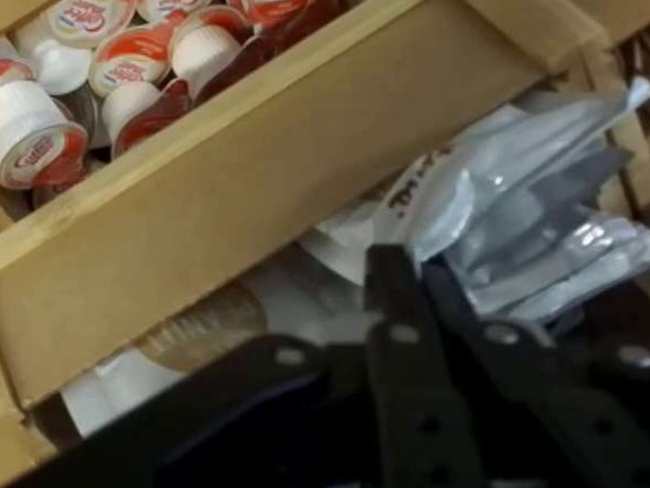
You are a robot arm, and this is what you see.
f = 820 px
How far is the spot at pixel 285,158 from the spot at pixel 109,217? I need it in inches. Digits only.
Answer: 1.9
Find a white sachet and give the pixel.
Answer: 441,197
